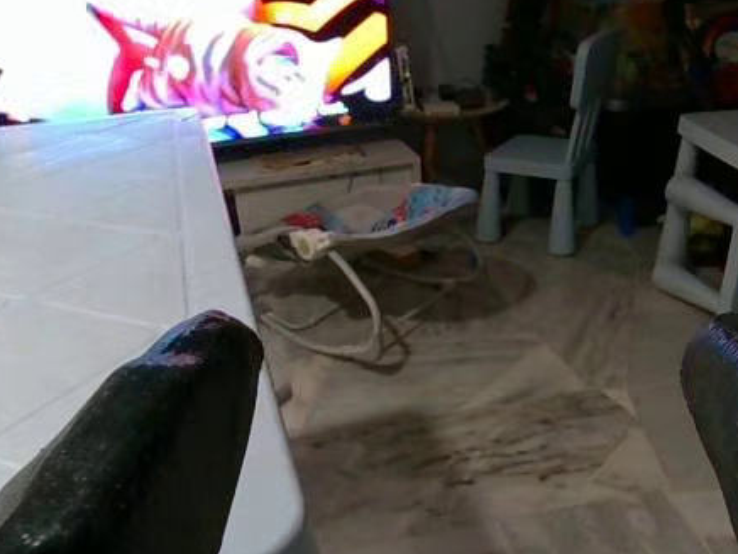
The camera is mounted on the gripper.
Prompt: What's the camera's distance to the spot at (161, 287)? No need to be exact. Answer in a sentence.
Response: That's 44 cm.

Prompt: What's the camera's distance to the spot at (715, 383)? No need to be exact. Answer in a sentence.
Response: That's 9 cm.

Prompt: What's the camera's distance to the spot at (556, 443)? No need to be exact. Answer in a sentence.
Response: That's 132 cm.

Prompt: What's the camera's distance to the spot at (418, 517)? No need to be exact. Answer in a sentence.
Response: That's 118 cm.

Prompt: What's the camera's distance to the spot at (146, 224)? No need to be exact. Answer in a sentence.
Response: That's 54 cm.

